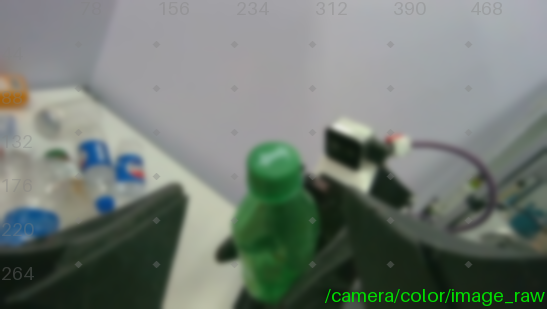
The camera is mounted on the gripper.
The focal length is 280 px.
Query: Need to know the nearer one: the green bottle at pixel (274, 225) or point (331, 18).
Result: Should be the green bottle at pixel (274, 225).
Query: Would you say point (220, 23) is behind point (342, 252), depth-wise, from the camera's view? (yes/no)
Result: Yes.
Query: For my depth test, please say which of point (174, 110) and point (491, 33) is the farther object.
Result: Farther: point (174, 110)
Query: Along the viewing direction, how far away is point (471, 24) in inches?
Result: Roughly 23.7 in from the viewpoint.
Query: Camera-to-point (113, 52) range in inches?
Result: It's about 31.5 in away.
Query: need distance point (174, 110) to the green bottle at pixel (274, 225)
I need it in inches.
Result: I get 28.6 in.
